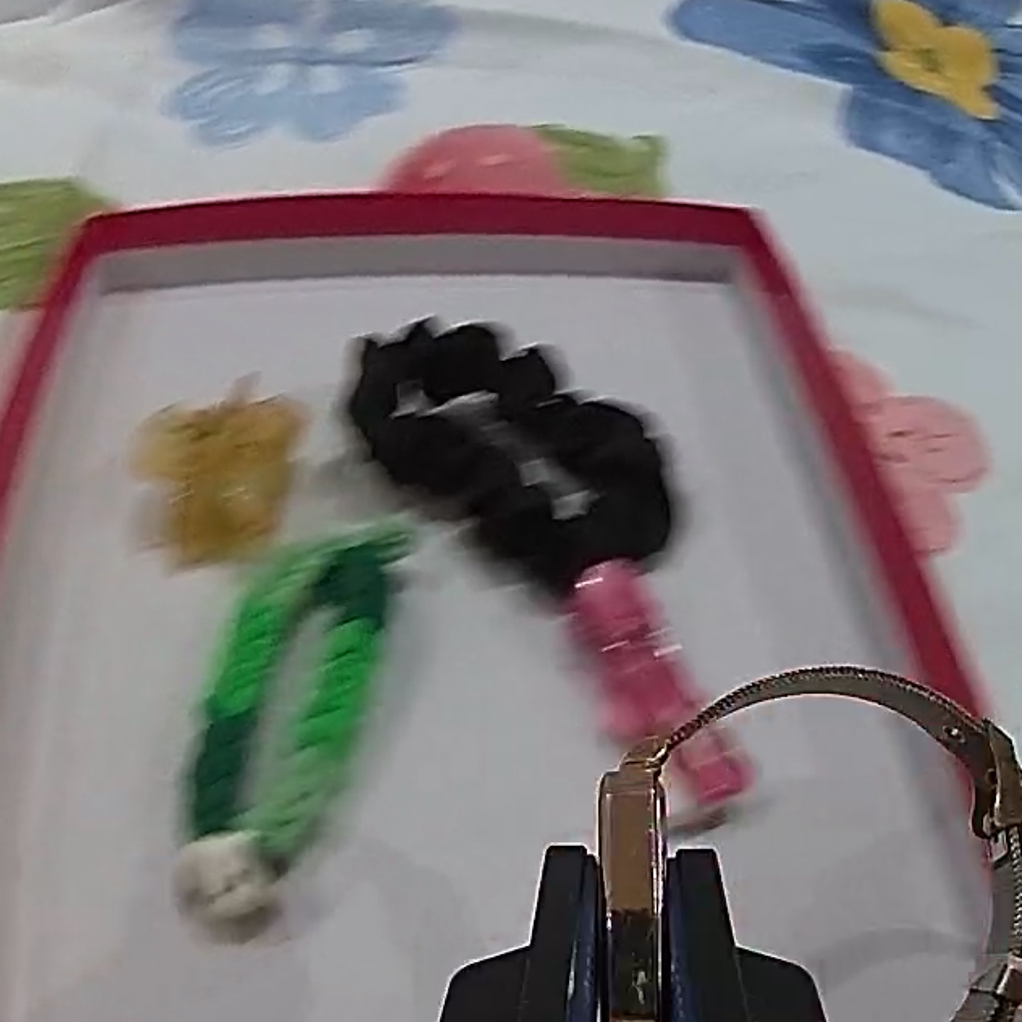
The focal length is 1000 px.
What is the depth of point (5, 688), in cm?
18.9
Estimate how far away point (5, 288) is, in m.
0.25
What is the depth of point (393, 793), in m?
0.20
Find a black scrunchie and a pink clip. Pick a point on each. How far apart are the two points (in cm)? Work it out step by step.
Black scrunchie: pixel (460, 463), depth ≈ 23.0 cm
Pink clip: pixel (649, 696), depth ≈ 21.0 cm
Difference in the image plane ≈ 6.9 cm
Depth difference = 23.0 − 21.0 = 2.0 cm
Straight-line distance = √(difference in the image plane² + depth difference²) = √(6.9² + 2.0²) = 7.2 cm
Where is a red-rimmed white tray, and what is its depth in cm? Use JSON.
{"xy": [46, 1003], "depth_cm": 15.6}
